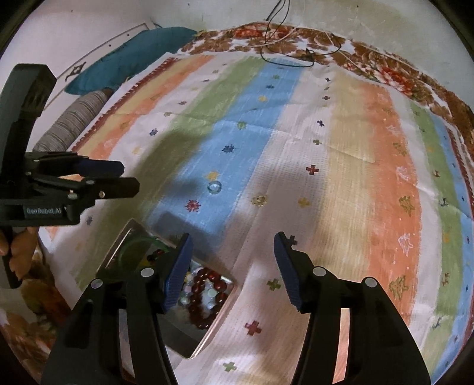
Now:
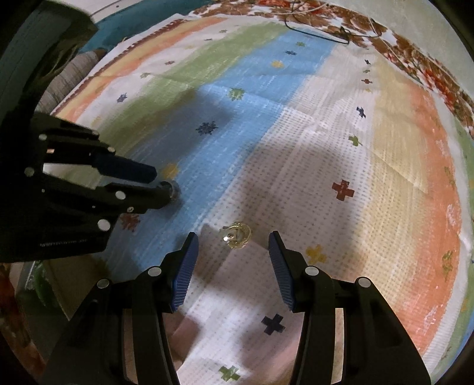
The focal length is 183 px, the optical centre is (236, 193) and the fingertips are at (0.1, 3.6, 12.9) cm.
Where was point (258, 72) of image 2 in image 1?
[251, 107]
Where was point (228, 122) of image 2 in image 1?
[240, 144]
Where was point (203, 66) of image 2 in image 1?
[211, 105]
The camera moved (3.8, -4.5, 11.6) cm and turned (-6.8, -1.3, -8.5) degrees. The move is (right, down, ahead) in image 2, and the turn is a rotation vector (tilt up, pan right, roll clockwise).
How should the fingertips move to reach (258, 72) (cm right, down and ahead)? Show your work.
Match in image 1: (251, 107)
Lens distortion: significant, but it mostly cancels in the depth
Without the rotation = (251, 107) rotated by (6.8, 1.3, 8.5) degrees = (271, 82)
Shift in x = 271 - 258 = 13 px
Pixels from centre = 271 - 236 = 35 px
Depth = (focal length * move right - pixels from centre * move ahead) / shift = (183 * 3.8 - 35 * 11.6) / 13 = (695.4 - 406) / 13 = 289.4 / 13 = 22.3 cm
Right of the camera: about 3.3 cm
Down from the camera: about -17.8 cm
From the fingertips = (right, down, depth) - fingertips = (3.3, -17.8, 22.3) - (0.1, 3.6, 12.9) = (3.2, -21.4, 9.4) cm
Between the fingers? no
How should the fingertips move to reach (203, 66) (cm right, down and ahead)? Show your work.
Match in image 1: (211, 105)
Lens distortion: too large to triangulate
Estimated depth: about 23.6 cm
Right of the camera: about -5.3 cm
Down from the camera: about -20.3 cm
From the fingertips = (right, down, depth) - fingertips = (-5.3, -20.3, 23.6) - (0.1, 3.6, 12.9) = (-5.4, -23.9, 10.7) cm
Between the fingers? no
